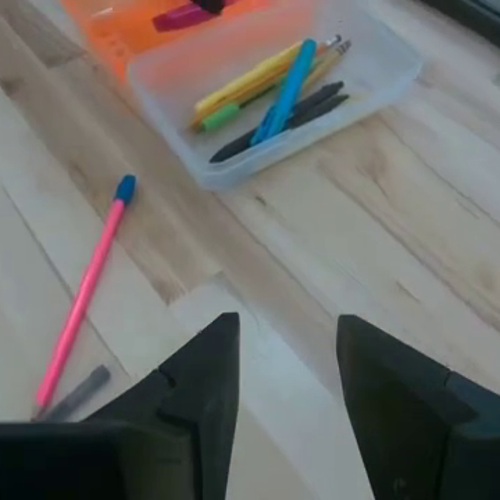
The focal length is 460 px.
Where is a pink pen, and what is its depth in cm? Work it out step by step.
Pixel: (127, 185)
Edges: (38, 413), (131, 175)
Span in pixels = sqrt((131 - 38)^2 + (413 - 175)^2) = 256 px
Physical span ≈ 17.3 cm
Depth = focal length * physical span / span in pixels = 460 * 17.3 / 256 = 31.1 cm
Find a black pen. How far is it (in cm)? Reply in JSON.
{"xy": [324, 96], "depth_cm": 38.2}
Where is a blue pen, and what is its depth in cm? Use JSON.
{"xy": [271, 125], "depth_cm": 34.2}
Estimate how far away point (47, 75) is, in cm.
40.6
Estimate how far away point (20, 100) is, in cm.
38.9
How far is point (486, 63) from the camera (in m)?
0.423
